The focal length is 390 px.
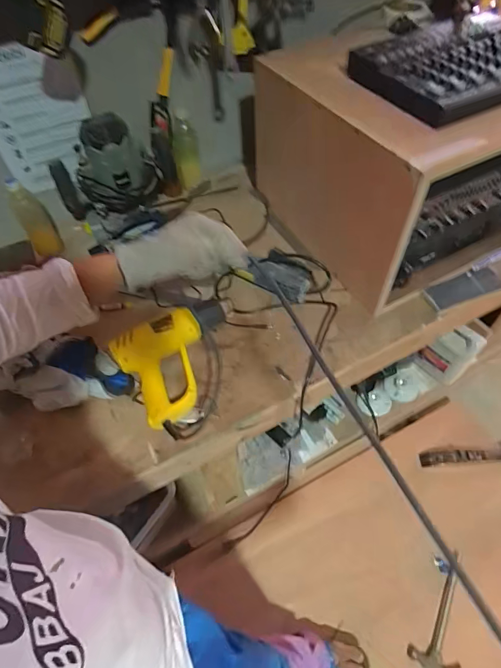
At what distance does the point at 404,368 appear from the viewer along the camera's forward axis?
135.2cm

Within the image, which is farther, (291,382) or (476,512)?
(476,512)

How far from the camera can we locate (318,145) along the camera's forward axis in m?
0.874

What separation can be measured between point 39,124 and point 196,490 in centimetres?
99.6

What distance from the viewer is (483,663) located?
39.96 inches

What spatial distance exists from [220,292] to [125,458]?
1.274ft

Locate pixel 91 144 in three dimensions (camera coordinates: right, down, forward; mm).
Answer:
(-334, -399, 827)

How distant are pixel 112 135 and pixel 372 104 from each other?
1.702ft

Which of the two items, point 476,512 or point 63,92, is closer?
point 63,92

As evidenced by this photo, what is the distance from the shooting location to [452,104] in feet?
1.985

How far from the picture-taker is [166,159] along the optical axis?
98.5cm

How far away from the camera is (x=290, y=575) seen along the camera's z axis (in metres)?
1.169

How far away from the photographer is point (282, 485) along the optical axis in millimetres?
1252

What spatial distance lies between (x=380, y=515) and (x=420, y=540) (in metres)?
0.132

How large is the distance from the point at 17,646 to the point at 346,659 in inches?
41.93

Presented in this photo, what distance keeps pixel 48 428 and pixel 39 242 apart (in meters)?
0.510

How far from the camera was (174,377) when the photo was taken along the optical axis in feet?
2.433

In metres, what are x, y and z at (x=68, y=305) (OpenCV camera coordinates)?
(-0.211, -0.033, 0.457)

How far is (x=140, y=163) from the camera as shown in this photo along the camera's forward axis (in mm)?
910

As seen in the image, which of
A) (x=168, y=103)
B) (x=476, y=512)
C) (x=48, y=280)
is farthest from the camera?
(x=476, y=512)

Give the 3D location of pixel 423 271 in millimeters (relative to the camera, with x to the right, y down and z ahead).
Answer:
(367, -132, 836)

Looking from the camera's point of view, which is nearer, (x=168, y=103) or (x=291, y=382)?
(x=291, y=382)

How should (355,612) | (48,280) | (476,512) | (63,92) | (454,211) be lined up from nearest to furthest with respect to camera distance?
(48,280) < (454,211) < (63,92) < (355,612) < (476,512)
